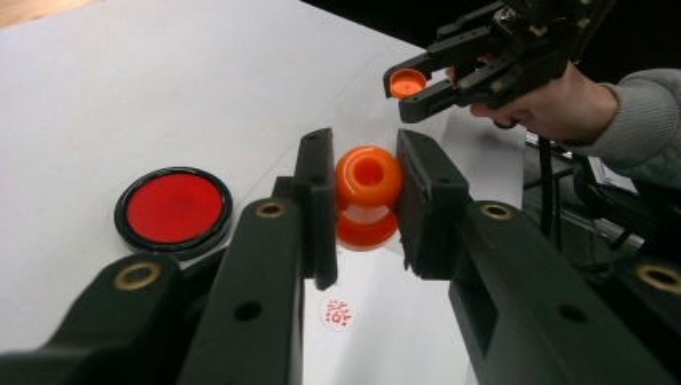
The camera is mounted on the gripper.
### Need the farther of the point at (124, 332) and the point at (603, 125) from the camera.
The point at (603, 125) sits farther back.

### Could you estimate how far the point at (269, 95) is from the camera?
Roughly 33.6 centimetres from the viewpoint.

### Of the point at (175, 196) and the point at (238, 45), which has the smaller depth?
The point at (175, 196) is closest.

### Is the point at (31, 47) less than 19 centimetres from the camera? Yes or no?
No

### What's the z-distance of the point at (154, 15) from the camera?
The point at (154, 15) sits about 39.1 centimetres away.

